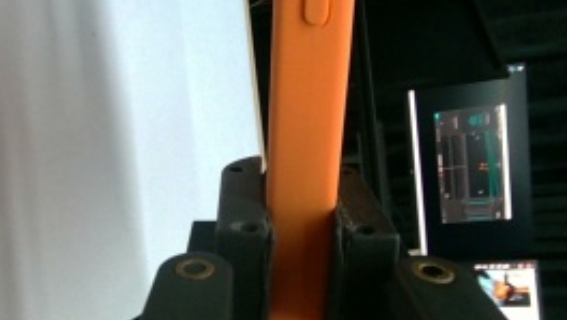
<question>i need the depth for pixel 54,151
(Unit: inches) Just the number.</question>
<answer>6.5</answer>
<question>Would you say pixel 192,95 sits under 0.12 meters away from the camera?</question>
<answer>no</answer>
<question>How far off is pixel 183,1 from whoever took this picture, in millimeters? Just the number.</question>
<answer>299</answer>
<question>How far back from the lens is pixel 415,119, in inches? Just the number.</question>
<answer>58.8</answer>
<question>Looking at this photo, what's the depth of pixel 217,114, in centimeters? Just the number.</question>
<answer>34.5</answer>
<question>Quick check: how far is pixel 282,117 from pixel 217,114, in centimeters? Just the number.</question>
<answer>27.3</answer>
